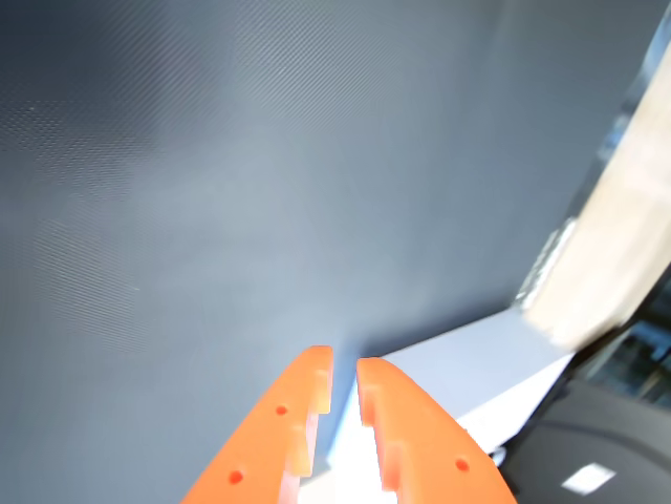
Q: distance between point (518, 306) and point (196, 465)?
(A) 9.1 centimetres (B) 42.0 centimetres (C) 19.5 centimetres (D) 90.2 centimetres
B
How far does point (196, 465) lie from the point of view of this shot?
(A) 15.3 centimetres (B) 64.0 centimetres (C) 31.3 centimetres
C
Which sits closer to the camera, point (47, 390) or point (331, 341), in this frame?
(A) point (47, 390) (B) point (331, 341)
A
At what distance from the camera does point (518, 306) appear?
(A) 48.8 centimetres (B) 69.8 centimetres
A
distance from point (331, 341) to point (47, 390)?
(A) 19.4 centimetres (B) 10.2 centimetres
A
